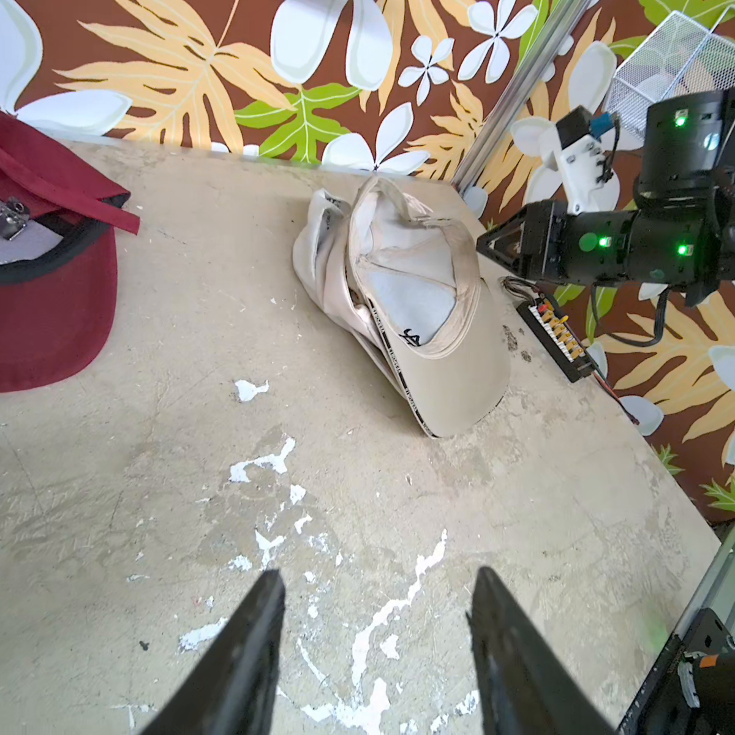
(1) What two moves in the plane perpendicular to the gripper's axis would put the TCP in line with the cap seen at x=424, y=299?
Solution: Right 52 mm, down 74 mm.
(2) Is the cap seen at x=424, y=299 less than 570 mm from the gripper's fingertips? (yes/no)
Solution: Yes.
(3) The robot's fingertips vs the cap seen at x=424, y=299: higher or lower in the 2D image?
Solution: Lower.
